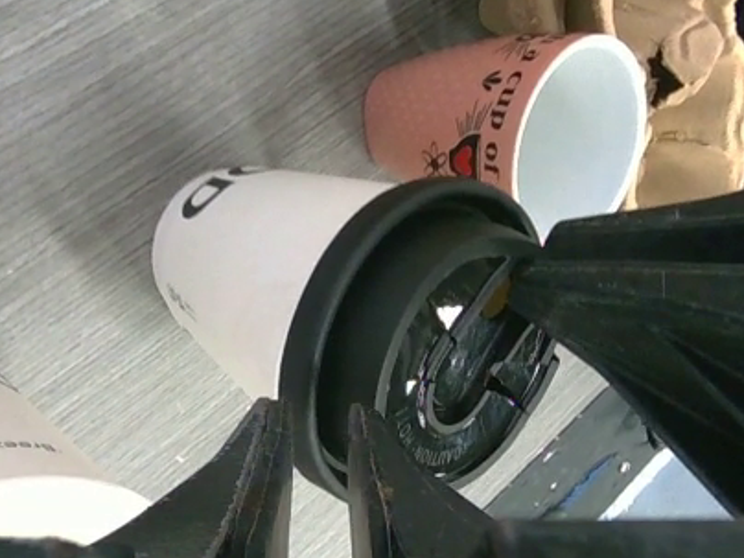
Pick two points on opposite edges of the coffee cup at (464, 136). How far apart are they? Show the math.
Real span ≈ 10.0 cm
Endpoints: (367, 136), (645, 136)
Apparent span = 645 - 367 = 278 px
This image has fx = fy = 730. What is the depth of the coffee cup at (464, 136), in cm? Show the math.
Distance from the camera = focal length · real span / apparent span = 730 · 10.0 / 278 = 26.3 cm
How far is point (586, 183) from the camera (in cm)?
25.9
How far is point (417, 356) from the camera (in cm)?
16.2
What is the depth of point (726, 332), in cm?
13.6
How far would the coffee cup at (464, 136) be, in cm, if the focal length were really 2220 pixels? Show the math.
Distance from the camera = focal length · real span / apparent span = 2220 · 10.0 / 278 = 79.9 cm
